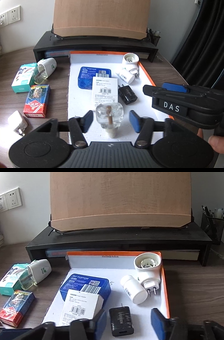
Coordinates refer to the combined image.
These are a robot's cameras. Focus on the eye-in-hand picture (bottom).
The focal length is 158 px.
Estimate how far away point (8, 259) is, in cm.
47.7
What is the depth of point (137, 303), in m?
0.293
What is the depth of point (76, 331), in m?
0.081
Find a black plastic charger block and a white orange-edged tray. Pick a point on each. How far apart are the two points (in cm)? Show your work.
Black plastic charger block: at (122, 321), depth ≈ 24.3 cm
White orange-edged tray: at (164, 296), depth ≈ 25.4 cm
Offset across the image ≈ 8.0 cm
Depth offset = 25.4 - 24.3 = 1.1 cm
Straight-line distance = sqrt(offset across the image^2 + depth offset^2) = sqrt(8.0^2 + 1.1^2) = 8.1 cm
